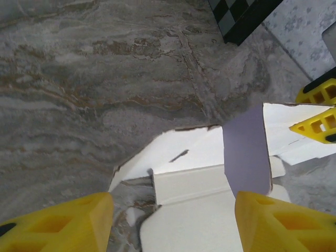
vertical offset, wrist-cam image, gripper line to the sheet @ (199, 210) Down 14.4 centimetres.
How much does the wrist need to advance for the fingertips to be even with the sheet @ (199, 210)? Roughly 12.8 centimetres.
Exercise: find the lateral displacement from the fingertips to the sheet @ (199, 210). Right 3.6 centimetres.
